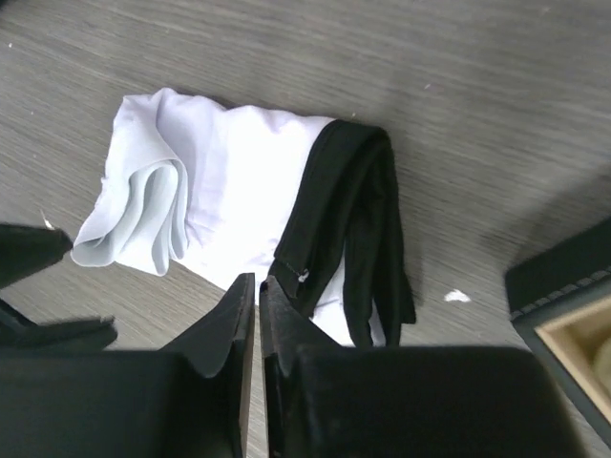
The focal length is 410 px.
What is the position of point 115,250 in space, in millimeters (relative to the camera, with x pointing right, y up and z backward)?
(-100, -11, -208)

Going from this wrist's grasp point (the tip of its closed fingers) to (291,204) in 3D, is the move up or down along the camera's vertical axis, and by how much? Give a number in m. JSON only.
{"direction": "up", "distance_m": 0.032}

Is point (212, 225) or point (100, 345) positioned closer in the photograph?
point (100, 345)

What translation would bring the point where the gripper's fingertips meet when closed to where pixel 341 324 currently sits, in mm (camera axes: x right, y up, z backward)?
(35, -27, -55)

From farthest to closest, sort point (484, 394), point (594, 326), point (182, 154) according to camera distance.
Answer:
point (182, 154)
point (594, 326)
point (484, 394)

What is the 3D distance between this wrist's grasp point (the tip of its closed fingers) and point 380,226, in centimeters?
6.5

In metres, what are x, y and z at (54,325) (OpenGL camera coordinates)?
(-0.089, -0.034, -0.137)

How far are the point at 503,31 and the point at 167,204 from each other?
16.0 cm

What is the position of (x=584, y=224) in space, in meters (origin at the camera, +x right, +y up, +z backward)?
(0.110, 0.002, -0.174)

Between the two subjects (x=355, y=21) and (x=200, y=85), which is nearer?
(x=355, y=21)

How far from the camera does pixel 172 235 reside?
0.216m

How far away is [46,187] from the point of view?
0.281 meters

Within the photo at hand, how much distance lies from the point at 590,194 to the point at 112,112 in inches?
9.70

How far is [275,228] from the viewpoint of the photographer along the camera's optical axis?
20.9cm

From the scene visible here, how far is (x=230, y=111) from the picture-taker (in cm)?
20.0

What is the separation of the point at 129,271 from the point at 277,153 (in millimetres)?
148

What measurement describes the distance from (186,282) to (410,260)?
0.450 ft

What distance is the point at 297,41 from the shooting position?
0.194m

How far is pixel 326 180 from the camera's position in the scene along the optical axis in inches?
7.06

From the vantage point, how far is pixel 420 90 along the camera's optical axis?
18.2 cm

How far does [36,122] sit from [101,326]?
197mm

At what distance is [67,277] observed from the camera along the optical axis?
29.8 centimetres

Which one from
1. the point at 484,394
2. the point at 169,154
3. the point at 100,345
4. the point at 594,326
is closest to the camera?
the point at 484,394

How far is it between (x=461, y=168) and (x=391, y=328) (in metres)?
0.076

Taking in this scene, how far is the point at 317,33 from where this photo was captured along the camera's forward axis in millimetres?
190

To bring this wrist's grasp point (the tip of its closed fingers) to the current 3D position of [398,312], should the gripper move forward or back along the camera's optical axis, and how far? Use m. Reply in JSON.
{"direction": "forward", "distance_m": 0.042}

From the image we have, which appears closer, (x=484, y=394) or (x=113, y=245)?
(x=484, y=394)
